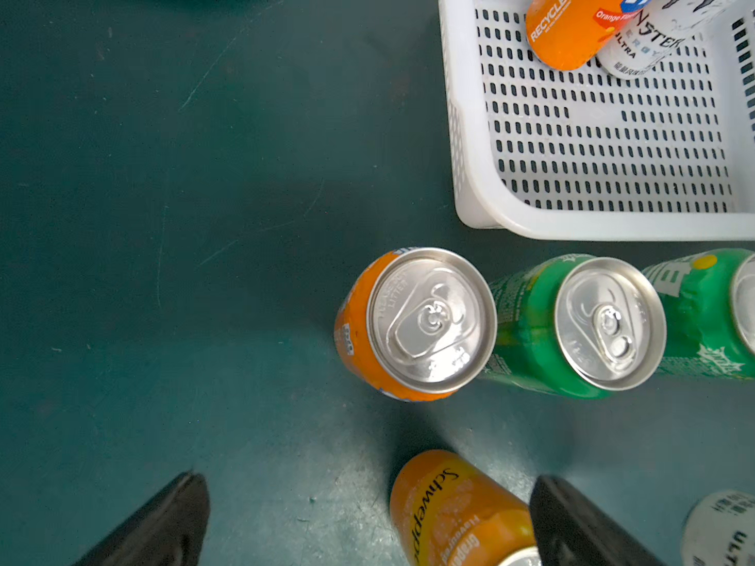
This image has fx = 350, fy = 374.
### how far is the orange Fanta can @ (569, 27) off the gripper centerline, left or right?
149 millimetres to the right

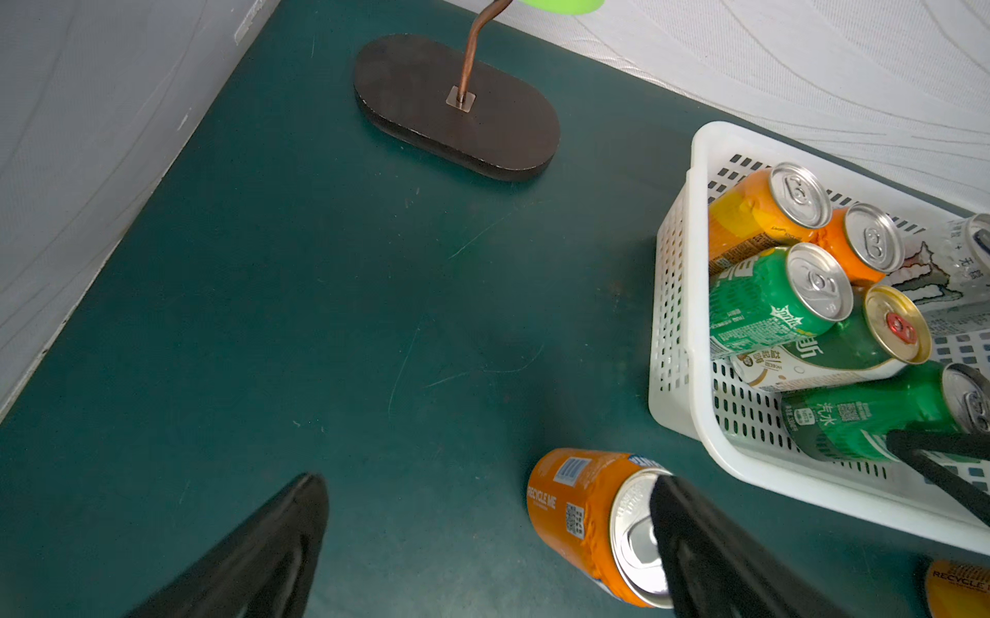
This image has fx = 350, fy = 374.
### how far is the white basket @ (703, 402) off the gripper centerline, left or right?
126 millimetres to the right

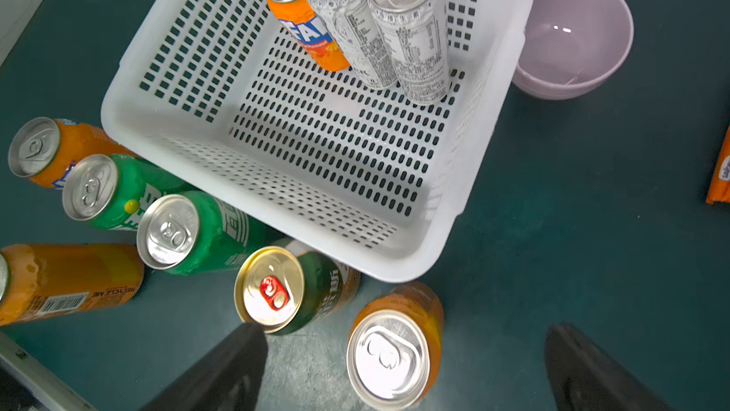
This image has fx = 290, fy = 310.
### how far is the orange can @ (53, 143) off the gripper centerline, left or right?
322 millimetres to the left

